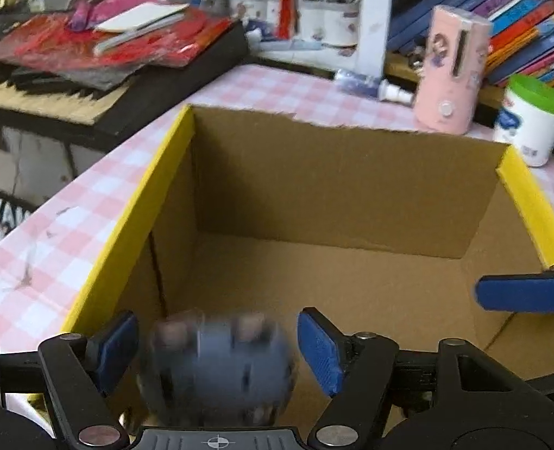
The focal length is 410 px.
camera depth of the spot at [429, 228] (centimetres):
31.5
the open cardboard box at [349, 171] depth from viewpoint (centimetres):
28.8
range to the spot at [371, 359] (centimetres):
9.1
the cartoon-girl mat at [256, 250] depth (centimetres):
Cartoon-girl mat not visible.
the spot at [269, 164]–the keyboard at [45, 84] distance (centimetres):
42.7
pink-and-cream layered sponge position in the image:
Not in view.
